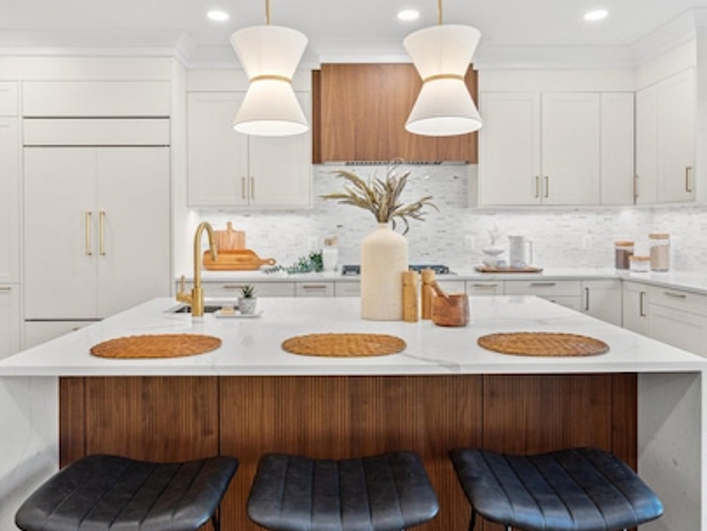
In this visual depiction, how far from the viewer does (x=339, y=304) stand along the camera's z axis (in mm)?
2490

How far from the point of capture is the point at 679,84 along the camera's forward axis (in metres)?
3.68

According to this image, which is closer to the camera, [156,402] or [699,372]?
[699,372]

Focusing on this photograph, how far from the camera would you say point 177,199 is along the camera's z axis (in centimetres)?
392

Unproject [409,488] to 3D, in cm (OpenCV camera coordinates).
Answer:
(13, 53, 137)

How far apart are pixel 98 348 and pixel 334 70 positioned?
307 cm

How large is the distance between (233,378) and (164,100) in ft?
9.01

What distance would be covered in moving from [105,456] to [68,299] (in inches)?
104

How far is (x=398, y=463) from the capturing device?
1.51 metres

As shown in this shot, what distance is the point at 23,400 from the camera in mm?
1543

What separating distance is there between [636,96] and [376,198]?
3148mm

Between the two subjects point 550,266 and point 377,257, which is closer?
point 377,257

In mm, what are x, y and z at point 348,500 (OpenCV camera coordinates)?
(-12, 545, 1333)

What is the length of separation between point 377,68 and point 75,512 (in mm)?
3569

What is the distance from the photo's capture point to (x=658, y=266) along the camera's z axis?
4172 millimetres

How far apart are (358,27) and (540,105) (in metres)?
1.55

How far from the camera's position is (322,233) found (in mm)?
4549

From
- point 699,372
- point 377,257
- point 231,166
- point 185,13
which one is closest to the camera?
point 699,372

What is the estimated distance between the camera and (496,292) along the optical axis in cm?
404

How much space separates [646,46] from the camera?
3.94m

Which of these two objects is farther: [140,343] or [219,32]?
[219,32]

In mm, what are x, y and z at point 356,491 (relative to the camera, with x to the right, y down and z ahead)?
(8, 541, 1374)

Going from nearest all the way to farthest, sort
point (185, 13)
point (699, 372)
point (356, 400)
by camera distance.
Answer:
point (699, 372) < point (356, 400) < point (185, 13)
